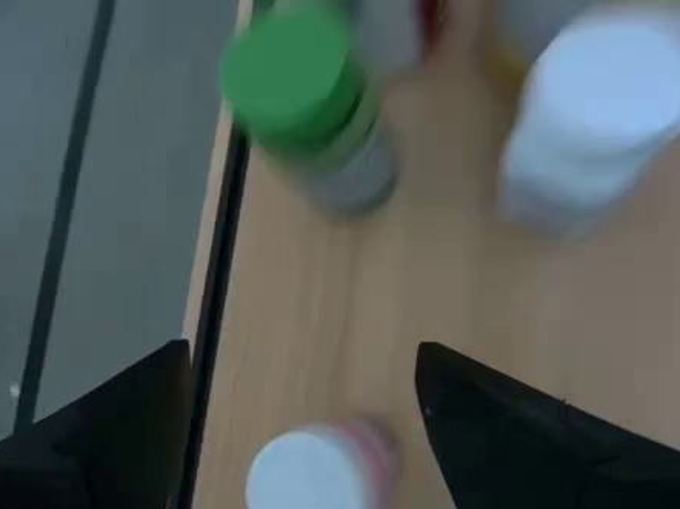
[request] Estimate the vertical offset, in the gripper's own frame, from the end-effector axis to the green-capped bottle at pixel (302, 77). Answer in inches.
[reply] Up 2.4 inches.
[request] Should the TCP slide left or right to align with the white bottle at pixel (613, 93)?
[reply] Right.
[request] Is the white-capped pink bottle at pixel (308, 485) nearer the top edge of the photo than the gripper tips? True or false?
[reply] False.
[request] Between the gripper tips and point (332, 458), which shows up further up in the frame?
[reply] The gripper tips.
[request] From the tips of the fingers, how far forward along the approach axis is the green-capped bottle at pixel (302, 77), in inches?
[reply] About 2.5 inches.
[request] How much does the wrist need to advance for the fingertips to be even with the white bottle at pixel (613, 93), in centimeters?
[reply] About 3.8 centimeters.
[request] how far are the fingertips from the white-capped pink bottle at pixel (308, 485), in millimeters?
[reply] About 57 millimeters.
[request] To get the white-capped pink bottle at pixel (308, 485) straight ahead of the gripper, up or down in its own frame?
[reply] Down.
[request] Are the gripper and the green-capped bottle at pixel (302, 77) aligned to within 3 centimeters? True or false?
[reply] False.
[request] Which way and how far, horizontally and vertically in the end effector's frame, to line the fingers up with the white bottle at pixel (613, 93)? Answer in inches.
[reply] Right 3.0 inches, then up 2.3 inches.
